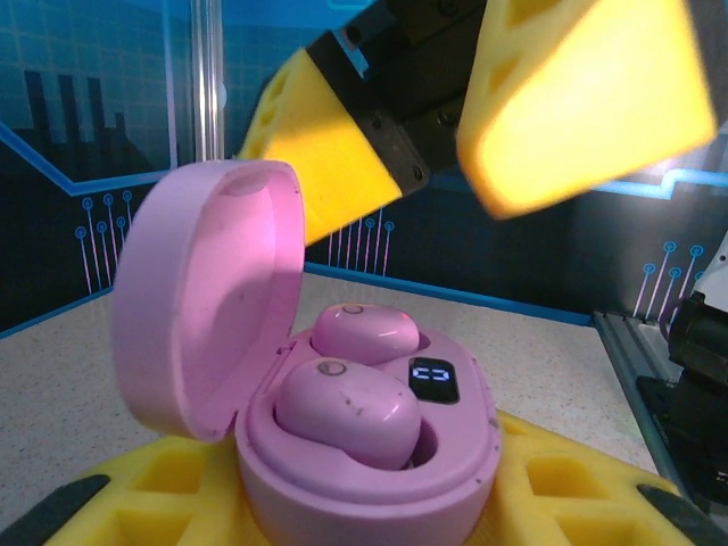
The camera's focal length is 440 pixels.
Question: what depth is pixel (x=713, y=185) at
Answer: 64.1 cm or so.

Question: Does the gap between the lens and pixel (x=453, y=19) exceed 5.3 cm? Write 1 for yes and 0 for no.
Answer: 1

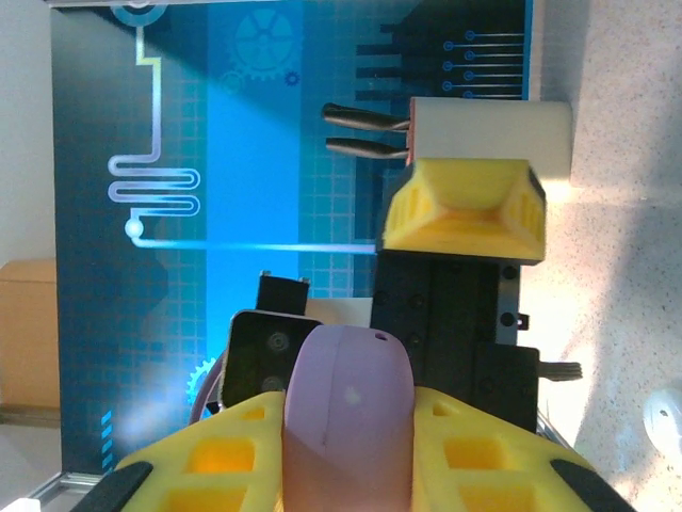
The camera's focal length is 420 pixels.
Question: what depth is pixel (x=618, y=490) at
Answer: 39.3 cm or so.

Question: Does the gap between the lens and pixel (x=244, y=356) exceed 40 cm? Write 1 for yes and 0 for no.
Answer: 0

